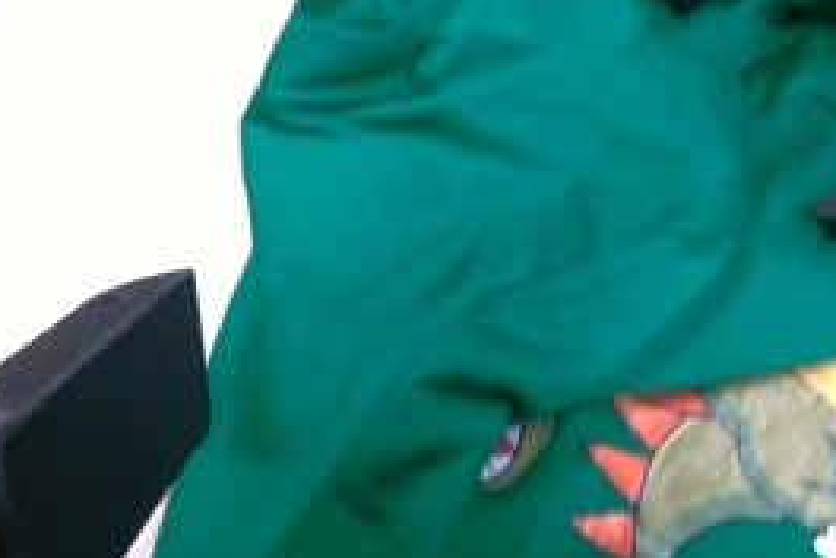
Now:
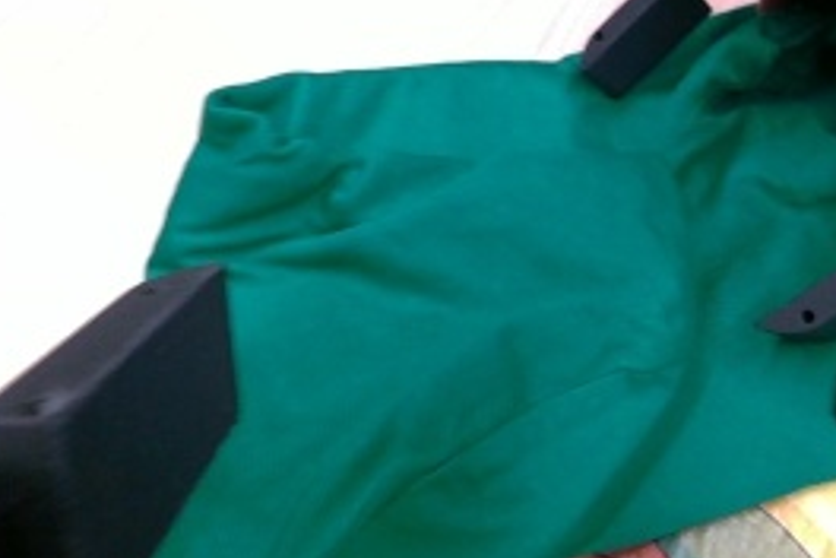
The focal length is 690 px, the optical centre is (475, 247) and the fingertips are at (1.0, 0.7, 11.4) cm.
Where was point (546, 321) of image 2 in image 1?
[616, 181]
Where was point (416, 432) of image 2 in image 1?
[497, 259]
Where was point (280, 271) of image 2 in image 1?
[367, 131]
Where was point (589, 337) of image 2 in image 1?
[654, 199]
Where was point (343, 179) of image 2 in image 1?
[429, 51]
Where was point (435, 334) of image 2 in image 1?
[509, 190]
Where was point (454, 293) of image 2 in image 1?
[527, 158]
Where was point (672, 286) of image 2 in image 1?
[732, 166]
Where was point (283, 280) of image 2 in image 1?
[370, 139]
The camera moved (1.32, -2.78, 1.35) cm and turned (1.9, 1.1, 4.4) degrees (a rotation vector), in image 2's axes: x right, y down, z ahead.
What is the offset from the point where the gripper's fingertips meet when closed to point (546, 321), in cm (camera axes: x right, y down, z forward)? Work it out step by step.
Match in image 1: (616, 181)
Lens distortion: small
Without the rotation = (616, 181) rotated by (-1.9, -1.1, -4.4) degrees = (597, 194)
Parallax in y = 194 − 321 = -127 px
Pixels from centre = 194 − 247 = -53 px
Depth = (focal length × move down − pixels from centre × move ahead) ÷ parallax = (690 × (-2.78) − (-53) × 1.35) ÷ (-127) = (-1918.2 − (-71.55)) ÷ (-127) = -1846.65 ÷ (-127) = 14.5 cm
Right of the camera = (x − centre x) × depth ÷ focal length = (546 − 475) × 14.5 ÷ 690 = 1.5 cm
Down from the camera = (y − centre y) × depth ÷ focal length = (321 − 247) × 14.5 ÷ 690 = 1.6 cm
From the fingertips = (right, down, depth) − fingertips = (1.5, 1.6, 14.5) − (1.0, 0.7, 11.4) = (0.5, 0.9, 3.1) cm
Between the fingers? no
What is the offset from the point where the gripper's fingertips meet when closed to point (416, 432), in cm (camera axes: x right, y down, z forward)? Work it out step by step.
Match in image 1: (497, 259)
Lens distortion: small
Without the rotation = (497, 259) rotated by (-1.9, -1.1, -4.4) degrees = (486, 281)
Parallax in y = 281 − 432 = -151 px
Pixels from centre = 281 − 247 = 34 px
Depth = (focal length × move down − pixels from centre × move ahead) ÷ parallax = (690 × (-2.78) − 34 × 1.35) ÷ (-151) = (-1918.2 − 45.9) ÷ (-151) = -1964.1 ÷ (-151) = 13.0 cm
Right of the camera = (x − centre x) × depth ÷ focal length = (416 − 475) × 13.0 ÷ 690 = -1.1 cm
Down from the camera = (y − centre y) × depth ÷ focal length = (432 − 247) × 13.0 ÷ 690 = 3.5 cm
From the fingertips = (right, down, depth) − fingertips = (-1.1, 3.5, 13.0) − (1.0, 0.7, 11.4) = (-2.1, 2.8, 1.6) cm
Between the fingers? no
